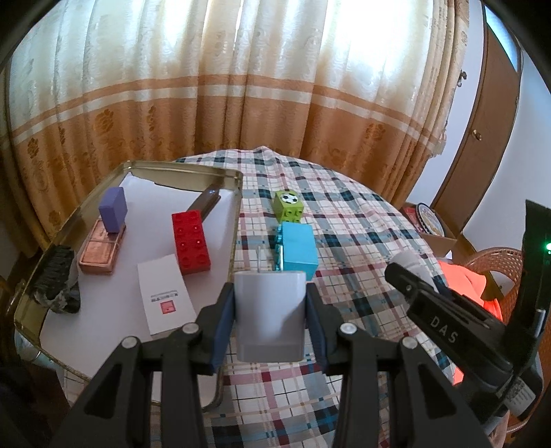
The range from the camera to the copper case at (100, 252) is 17.1 cm.
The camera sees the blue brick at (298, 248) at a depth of 22.7 cm.
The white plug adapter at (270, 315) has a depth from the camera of 10.2 cm.
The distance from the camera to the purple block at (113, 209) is 17.4 cm.
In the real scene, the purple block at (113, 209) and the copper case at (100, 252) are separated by 4.8 cm, point to point.
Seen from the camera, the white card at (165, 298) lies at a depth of 15.0 cm.
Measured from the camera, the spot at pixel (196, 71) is 40.6 cm away.
